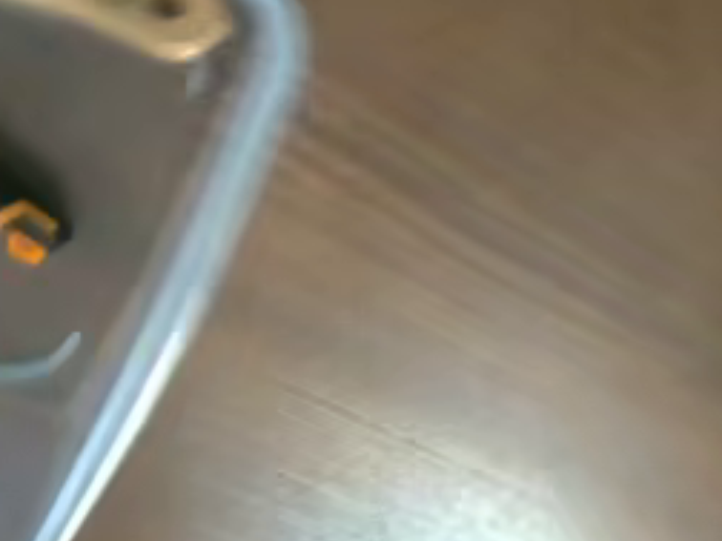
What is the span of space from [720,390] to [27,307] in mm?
259

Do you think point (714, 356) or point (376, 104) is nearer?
point (376, 104)

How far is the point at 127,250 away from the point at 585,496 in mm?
199

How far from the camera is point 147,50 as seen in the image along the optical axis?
31.4 cm

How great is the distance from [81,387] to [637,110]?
21.9 centimetres

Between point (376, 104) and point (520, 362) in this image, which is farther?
point (520, 362)

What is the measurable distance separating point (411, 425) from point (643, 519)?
0.111 meters

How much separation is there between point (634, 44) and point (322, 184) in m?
0.119

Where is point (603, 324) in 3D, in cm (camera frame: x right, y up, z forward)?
(9.3, -2.1, 34.9)

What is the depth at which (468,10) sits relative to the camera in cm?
31.6

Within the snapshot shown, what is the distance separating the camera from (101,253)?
33.4 cm

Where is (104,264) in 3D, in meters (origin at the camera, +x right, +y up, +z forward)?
(-0.083, 0.001, 0.335)

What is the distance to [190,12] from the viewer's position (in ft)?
1.004

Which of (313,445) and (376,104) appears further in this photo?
(313,445)

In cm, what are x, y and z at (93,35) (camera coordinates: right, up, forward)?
(-8.0, 7.2, 31.4)

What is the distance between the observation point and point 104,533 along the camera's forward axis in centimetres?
36.3

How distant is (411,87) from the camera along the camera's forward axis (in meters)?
0.322

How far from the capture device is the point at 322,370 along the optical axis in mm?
349

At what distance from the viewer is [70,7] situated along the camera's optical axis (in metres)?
0.289

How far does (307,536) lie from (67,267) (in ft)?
0.437

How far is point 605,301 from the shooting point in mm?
346
